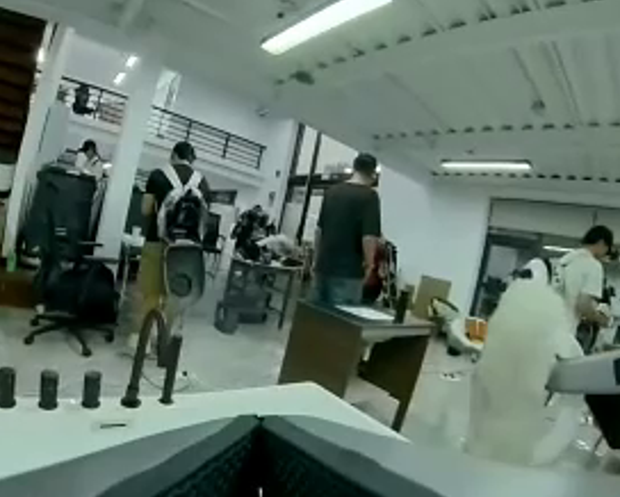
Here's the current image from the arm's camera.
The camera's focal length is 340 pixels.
Looking through the camera, pixel (372, 201) is about 7.6 feet away.
In this image, the depth of pixel (361, 53) is roughly 9.4 feet.
Checking pixel (425, 3) against pixel (33, 80), the one with less depth is pixel (425, 3).
The distance from the camera to pixel (377, 101) is 12.4 feet.
Pixel (409, 76) lies at roughly 10.1 feet from the camera.
The vector from pixel (425, 3) to pixel (33, 80) has a length of 12.5 feet.
As far as I can tell, pixel (197, 206) is 7.8 feet from the camera.
